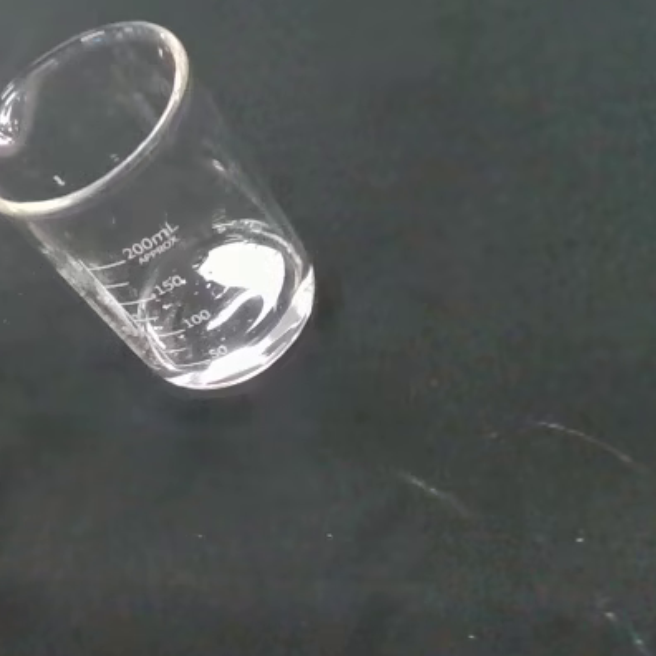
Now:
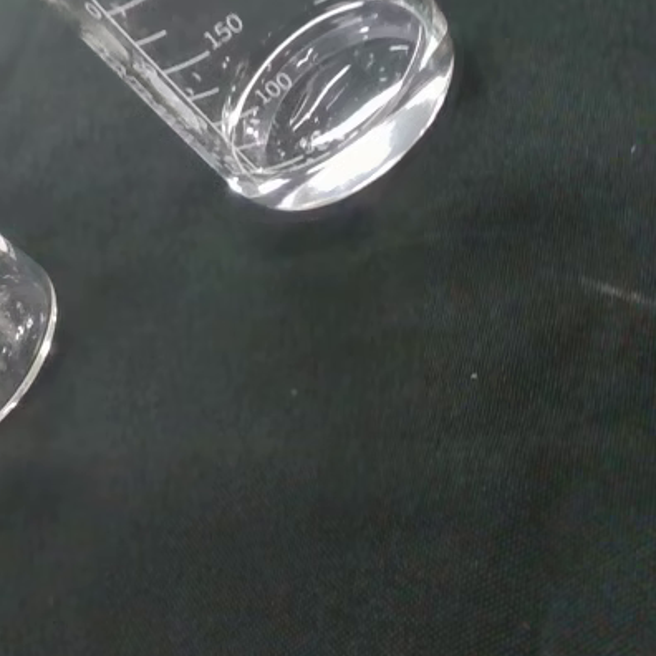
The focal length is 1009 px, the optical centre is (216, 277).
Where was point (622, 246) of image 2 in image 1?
[425, 452]
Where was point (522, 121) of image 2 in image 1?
[362, 346]
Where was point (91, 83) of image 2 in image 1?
[10, 240]
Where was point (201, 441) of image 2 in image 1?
[127, 570]
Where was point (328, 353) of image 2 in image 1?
[225, 508]
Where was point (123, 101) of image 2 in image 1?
[42, 264]
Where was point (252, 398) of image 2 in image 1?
[167, 539]
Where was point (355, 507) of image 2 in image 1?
[247, 628]
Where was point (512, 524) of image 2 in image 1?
[354, 644]
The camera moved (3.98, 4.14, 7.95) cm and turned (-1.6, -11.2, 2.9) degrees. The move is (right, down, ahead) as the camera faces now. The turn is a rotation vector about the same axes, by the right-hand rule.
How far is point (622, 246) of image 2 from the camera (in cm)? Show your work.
Match in image 1: (425, 452)
Lens distortion: small
Corrected for the turn = (425, 452) rotated by (1.6, 11.2, -2.9) degrees = (649, 417)
Shift in y = 417 - 246 = 171 px
Pixels from centre = 417 - 277 = 140 px
Depth = (focal length * move down - pixels from centre * move ahead) / shift = (1009 * 4.14 - 140 * 7.95) / 171 = (4177.26 - 1113) / 171 = 3064.26 / 171 = 17.9 cm
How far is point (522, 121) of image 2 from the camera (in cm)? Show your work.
Match in image 1: (362, 346)
Lens distortion: small
Corrected for the turn = (362, 346) rotated by (1.6, 11.2, -2.9) degrees = (574, 307)
Shift in y = 307 - 121 = 186 px
Pixels from centre = 307 - 277 = 30 px
Depth = (focal length * move down - pixels from centre * move ahead) / shift = (1009 * 4.14 - 30 * 7.95) / 186 = (4177.26 - 238.5) / 186 = 3938.76 / 186 = 21.2 cm
